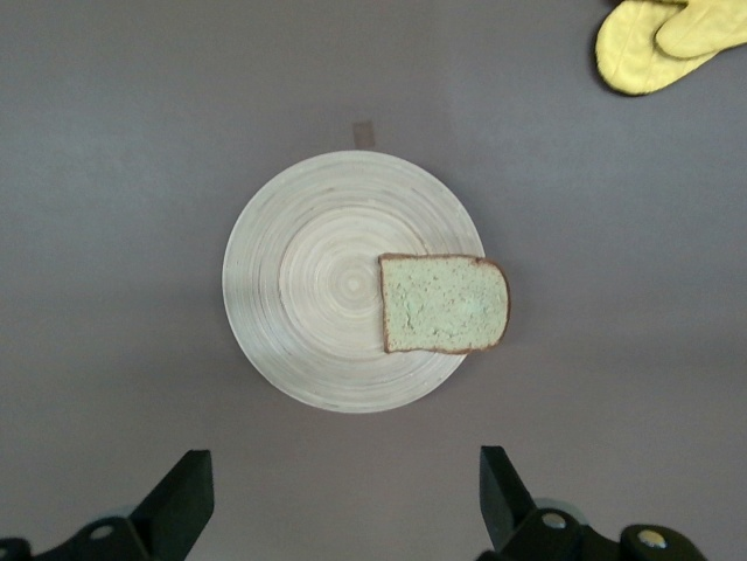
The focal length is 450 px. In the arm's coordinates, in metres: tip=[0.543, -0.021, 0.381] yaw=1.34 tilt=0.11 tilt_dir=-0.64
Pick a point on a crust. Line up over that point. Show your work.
Crust: at (385, 256)
Going straight down, the gripper lands at: (381, 281)
Error right in the image ≈ 0.005 m
Error up in the image ≈ 0.027 m
Image right, in the arm's axes = (cos(yaw), sin(yaw)) = (cos(1.34), sin(1.34)) = (0.229, 0.973)
Image up, in the arm's axes = (-sin(yaw), cos(yaw)) = (-0.973, 0.229)
Move = error right * image right + error up * image up = 0.005 * (0.229, 0.973) + 0.027 * (-0.973, 0.229) = (-0.025, 0.011) m
Target = tip + move = (0.543, -0.021) + (-0.025, 0.011) = (0.518, -0.010) m
Length of the move = sqrt((-0.025)^2 + 0.011^2) = 0.027 m
Lined up already (within 0.02 m)? 0.027 >= 0.02, so no
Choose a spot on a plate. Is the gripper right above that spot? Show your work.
Plate: at (309, 236)
Going straight down, the gripper lands at: (381, 281)
Error right in the image ≈ -0.084 m
Error up in the image ≈ 0.050 m
Image right, in the arm's axes = (cos(yaw), sin(yaw)) = (cos(1.34), sin(1.34)) = (0.229, 0.973)
Image up, in the arm's axes = (-sin(yaw), cos(yaw)) = (-0.973, 0.229)
Move = error right * image right + error up * image up = -0.084 * (0.229, 0.973) + 0.050 * (-0.973, 0.229) = (-0.068, -0.070) m
Target = tip + move = (0.543, -0.021) + (-0.068, -0.070) = (0.475, -0.091) m
Length of the move = sqrt((-0.068)^2 + (-0.070)^2) = 0.098 m
Lined up (within 0.02 m)? 0.098 >= 0.02, so no
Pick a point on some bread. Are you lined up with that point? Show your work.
Bread: at (445, 300)
Going straight down, the gripper lands at: (381, 281)
Error right in the image ≈ 0.070 m
Error up in the image ≈ -0.018 m
Image right, in the arm's axes = (cos(yaw), sin(yaw)) = (cos(1.34), sin(1.34)) = (0.229, 0.973)
Image up, in the arm's axes = (-sin(yaw), cos(yaw)) = (-0.973, 0.229)
Move = error right * image right + error up * image up = 0.070 * (0.229, 0.973) + (-0.018) * (-0.973, 0.229) = (0.034, 0.064) m
Target = tip + move = (0.543, -0.021) + (0.034, 0.064) = (0.577, 0.043) m
Length of the move = sqrt(0.034^2 + 0.064^2) = 0.072 m
Lined up (within 0.02 m)? 0.072 >= 0.02, so no
